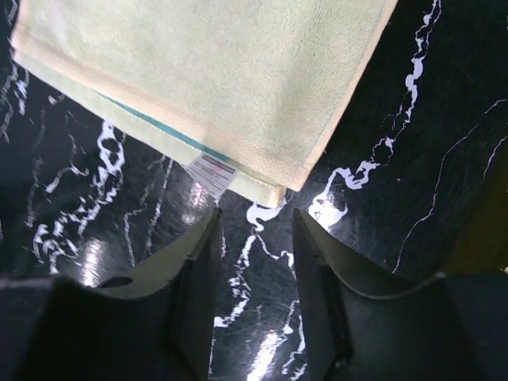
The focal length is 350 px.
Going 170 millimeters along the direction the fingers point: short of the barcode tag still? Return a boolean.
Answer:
False
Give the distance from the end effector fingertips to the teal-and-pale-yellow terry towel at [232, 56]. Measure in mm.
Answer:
121 millimeters
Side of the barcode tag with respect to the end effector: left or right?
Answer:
Left
